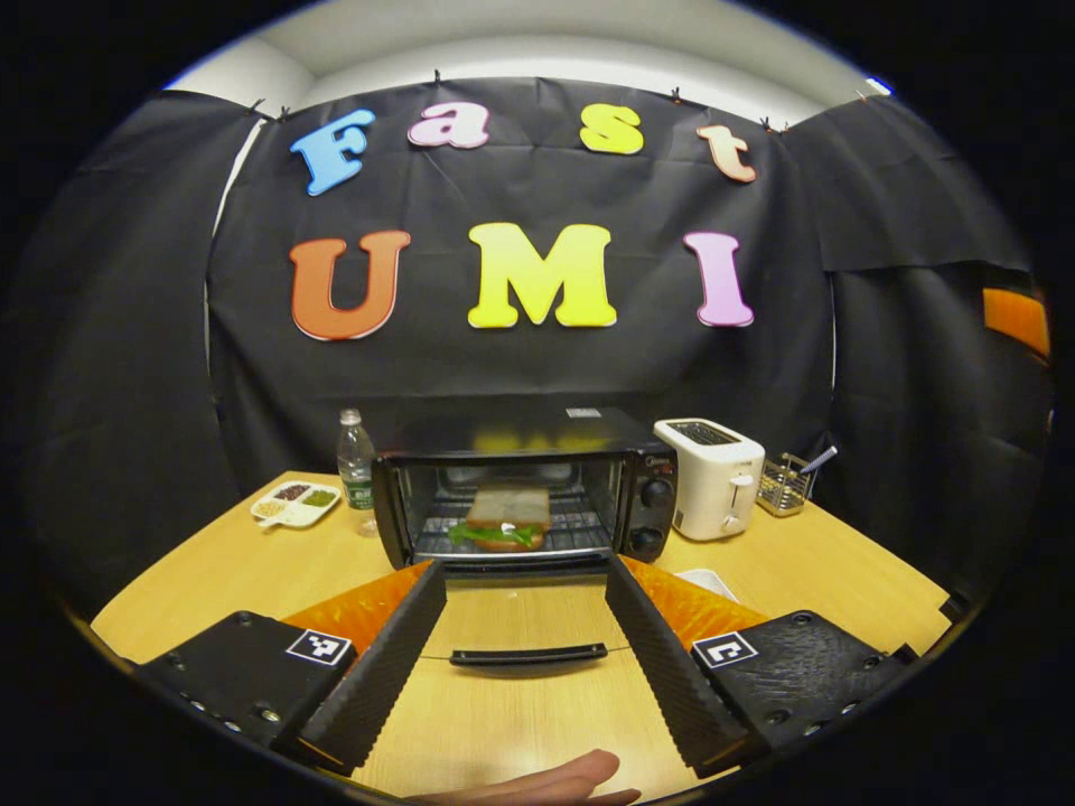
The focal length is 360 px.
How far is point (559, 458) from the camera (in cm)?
34.6
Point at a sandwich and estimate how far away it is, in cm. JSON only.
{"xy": [506, 522], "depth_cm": 39.5}
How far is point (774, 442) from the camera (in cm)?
79.5
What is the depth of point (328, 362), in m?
0.72
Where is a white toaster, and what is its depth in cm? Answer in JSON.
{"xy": [720, 457], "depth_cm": 41.1}
